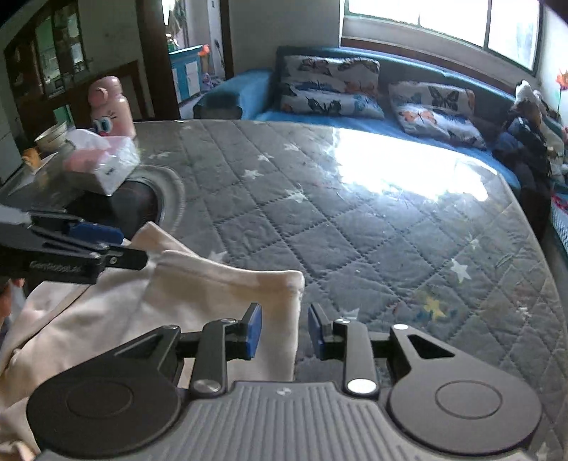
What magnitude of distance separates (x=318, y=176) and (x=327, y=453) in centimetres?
31.8

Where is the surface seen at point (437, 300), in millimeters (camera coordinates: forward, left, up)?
(199, -135, -48)

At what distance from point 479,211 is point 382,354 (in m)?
0.31

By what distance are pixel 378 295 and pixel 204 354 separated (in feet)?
0.56

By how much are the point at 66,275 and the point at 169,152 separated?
32.7 cm

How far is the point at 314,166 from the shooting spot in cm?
34.4

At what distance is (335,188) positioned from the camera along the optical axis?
307 millimetres

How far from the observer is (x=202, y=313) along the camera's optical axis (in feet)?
0.56

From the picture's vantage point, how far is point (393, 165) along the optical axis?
348 millimetres

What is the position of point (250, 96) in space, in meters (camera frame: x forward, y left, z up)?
(1.182, 0.170, 0.760)

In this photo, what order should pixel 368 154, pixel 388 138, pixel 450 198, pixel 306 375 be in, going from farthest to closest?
pixel 388 138, pixel 368 154, pixel 450 198, pixel 306 375

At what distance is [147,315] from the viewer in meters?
0.17

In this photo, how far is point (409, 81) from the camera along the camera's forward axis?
1.30m

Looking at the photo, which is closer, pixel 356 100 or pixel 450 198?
pixel 450 198

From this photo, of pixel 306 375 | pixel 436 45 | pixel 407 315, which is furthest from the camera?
pixel 436 45

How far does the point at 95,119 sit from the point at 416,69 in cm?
173.2

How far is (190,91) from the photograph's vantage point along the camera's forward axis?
8.830ft

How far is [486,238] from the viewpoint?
9.73 inches

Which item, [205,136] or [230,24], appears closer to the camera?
[205,136]

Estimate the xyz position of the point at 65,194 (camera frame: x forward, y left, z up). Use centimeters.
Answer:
(34.4, 38.9, 9.0)

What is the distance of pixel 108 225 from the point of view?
0.28 metres

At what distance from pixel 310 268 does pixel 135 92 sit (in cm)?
252.3

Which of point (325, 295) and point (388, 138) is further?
point (388, 138)
